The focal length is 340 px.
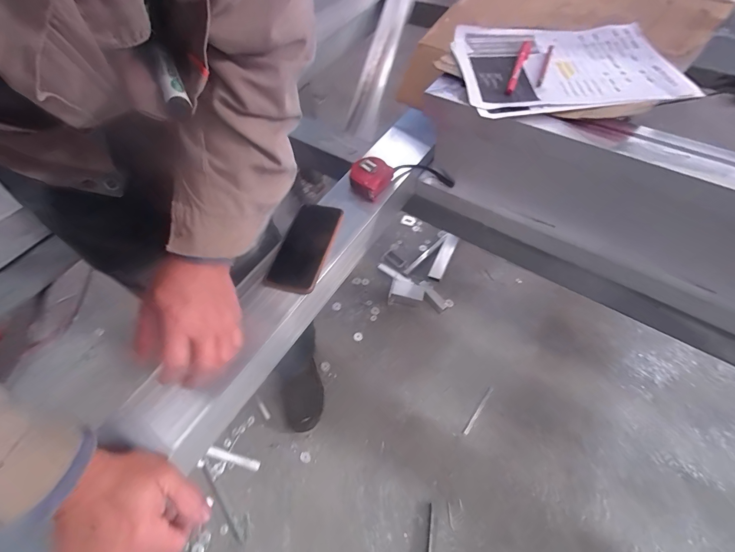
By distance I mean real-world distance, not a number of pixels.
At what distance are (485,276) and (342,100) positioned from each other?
120.3 cm

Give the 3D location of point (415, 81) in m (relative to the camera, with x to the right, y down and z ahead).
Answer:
(0.089, -0.364, 0.641)

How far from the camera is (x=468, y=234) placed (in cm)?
69.7

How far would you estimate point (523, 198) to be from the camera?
1.888ft

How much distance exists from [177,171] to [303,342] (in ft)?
2.206

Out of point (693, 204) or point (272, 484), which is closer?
point (693, 204)

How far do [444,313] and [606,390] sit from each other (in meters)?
0.488

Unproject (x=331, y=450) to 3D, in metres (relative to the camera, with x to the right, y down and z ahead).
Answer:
(-0.095, 0.459, 0.901)

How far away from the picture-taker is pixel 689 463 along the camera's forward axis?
0.877 meters

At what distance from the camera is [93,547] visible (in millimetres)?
323

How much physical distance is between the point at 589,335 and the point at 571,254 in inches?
24.05

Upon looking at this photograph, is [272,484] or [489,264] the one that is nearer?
[272,484]

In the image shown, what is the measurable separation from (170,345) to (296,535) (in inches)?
27.97

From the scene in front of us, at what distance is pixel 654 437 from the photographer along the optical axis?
907 millimetres

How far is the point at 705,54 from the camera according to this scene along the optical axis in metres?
0.624

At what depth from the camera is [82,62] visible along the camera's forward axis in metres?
0.211

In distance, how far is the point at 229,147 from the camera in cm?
34.0

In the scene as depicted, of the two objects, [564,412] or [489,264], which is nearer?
[564,412]

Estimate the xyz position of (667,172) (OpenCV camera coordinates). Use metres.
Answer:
(0.361, -0.125, 0.413)

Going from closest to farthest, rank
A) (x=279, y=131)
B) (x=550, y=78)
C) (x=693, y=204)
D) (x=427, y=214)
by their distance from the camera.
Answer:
(x=279, y=131) → (x=693, y=204) → (x=550, y=78) → (x=427, y=214)

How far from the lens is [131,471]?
35.5 cm

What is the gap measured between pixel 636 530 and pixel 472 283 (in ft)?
2.353

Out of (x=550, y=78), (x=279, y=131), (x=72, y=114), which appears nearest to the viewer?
(x=72, y=114)
